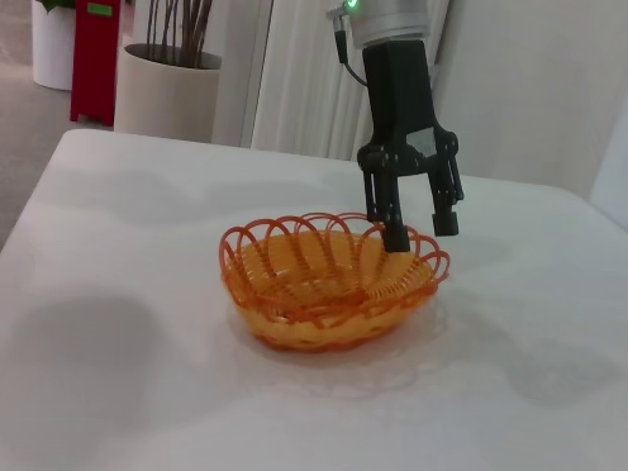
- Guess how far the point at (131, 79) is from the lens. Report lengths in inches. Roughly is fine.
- roughly 100 in
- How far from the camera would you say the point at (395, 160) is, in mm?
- roughly 488 mm
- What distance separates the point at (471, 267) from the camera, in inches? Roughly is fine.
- roughly 26 in
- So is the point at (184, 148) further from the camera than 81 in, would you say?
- no
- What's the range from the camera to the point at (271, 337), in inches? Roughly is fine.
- roughly 19 in
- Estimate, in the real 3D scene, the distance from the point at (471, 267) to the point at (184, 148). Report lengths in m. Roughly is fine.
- roughly 0.36 m
